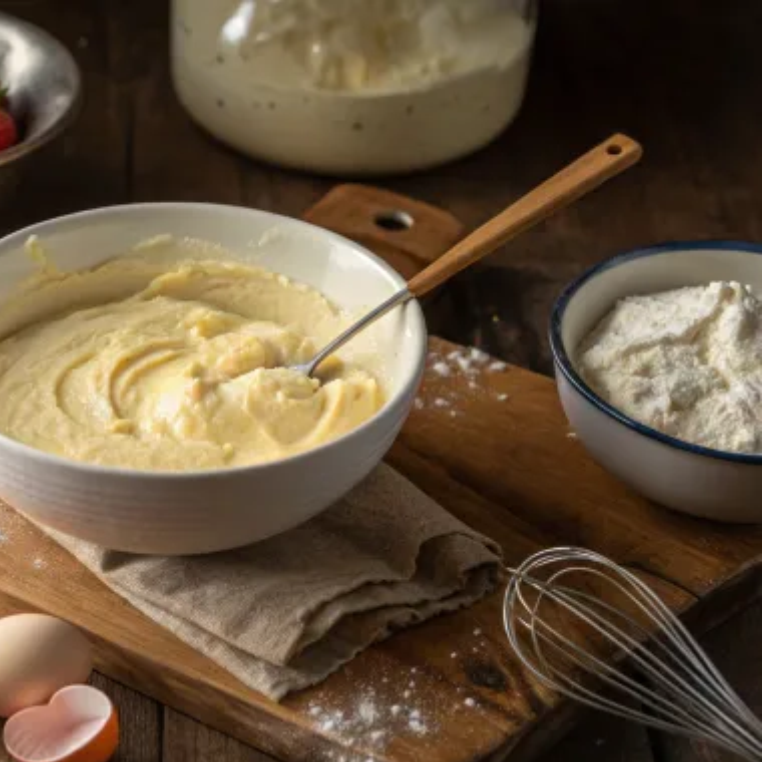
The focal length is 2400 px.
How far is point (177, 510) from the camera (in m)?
0.950
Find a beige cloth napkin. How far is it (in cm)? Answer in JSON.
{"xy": [271, 578], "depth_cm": 99.7}
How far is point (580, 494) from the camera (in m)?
1.081
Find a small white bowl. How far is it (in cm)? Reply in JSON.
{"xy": [191, 492], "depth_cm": 94.1}
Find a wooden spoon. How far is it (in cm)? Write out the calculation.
Location: (502, 227)
Edges: (293, 367), (634, 143)
Size in pixels = √((634 - 293)² + (367 - 143)²) = 408 px
Actual size ≈ 17.9 cm
Distance = focal length · actual size / size in pixels = 2400 · 17.9 / 408 = 105.3 cm
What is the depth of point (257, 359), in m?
1.038
